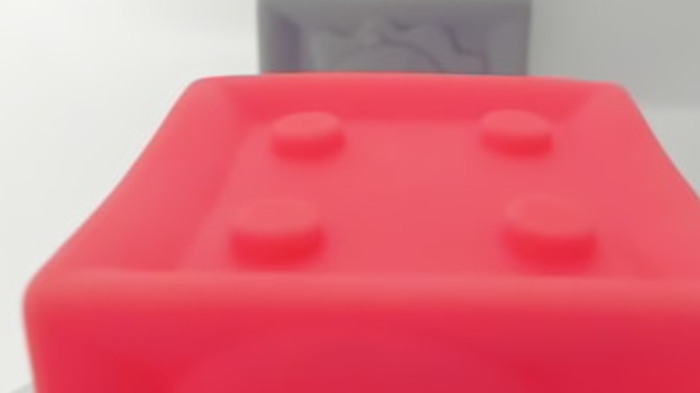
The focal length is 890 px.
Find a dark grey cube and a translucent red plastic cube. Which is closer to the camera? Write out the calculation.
Dark grey cube: pixel (338, 9), depth ~ 17.7 cm
Translucent red plastic cube: pixel (357, 292), depth ~ 6.7 cm
Compare the depths: 6.7 < 17.7
Answer: translucent red plastic cube
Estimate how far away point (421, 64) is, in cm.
18.0
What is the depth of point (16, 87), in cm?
23.5
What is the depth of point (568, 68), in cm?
23.3
